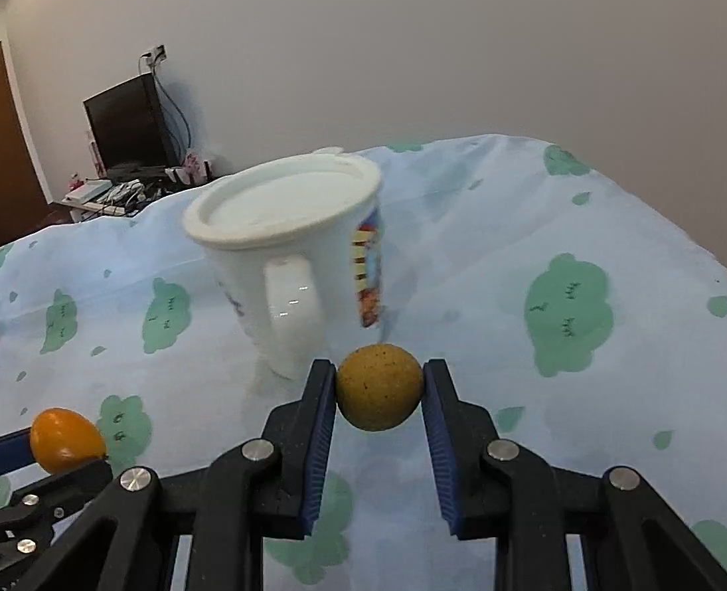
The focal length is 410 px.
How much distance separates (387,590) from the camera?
125mm

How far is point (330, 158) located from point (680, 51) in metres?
1.029

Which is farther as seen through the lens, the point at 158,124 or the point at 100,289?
the point at 158,124

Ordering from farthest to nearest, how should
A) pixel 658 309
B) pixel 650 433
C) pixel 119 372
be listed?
pixel 119 372, pixel 658 309, pixel 650 433

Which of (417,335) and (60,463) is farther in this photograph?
(417,335)

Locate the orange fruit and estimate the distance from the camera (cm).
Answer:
[64, 439], 14.0 cm

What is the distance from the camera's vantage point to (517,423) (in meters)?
0.165

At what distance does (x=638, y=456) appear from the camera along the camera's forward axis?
0.391 ft

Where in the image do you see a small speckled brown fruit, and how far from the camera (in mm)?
[379,387], 111 mm

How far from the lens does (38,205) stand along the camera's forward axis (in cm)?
323.9

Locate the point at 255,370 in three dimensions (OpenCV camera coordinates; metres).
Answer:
(-0.064, 0.045, 0.235)

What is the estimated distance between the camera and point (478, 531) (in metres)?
0.067

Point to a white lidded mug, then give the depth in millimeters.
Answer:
(298, 261), 165 millimeters

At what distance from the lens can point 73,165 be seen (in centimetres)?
251.0

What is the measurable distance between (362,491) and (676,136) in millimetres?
1121

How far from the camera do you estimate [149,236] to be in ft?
1.005

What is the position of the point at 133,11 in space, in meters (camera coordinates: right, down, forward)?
(-1.119, -1.322, 1.362)

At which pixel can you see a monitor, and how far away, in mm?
(127,128), 1609 mm

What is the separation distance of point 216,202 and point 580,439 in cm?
20.8

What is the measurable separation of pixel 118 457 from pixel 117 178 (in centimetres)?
224.3

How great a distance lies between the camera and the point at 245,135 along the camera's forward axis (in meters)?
1.462
